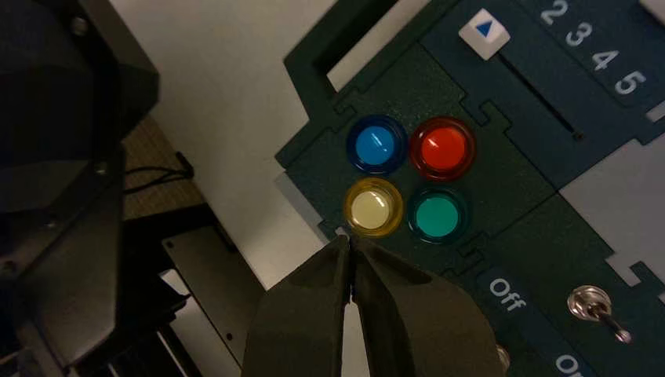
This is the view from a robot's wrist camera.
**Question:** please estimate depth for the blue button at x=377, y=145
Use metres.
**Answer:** roughly 0.173 metres

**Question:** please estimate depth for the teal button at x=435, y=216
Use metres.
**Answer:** roughly 0.166 metres

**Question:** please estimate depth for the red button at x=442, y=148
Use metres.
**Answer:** roughly 0.163 metres

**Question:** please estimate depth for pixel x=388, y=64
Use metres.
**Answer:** roughly 0.173 metres

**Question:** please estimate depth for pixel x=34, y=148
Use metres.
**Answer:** roughly 0.174 metres

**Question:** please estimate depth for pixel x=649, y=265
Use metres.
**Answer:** roughly 0.149 metres

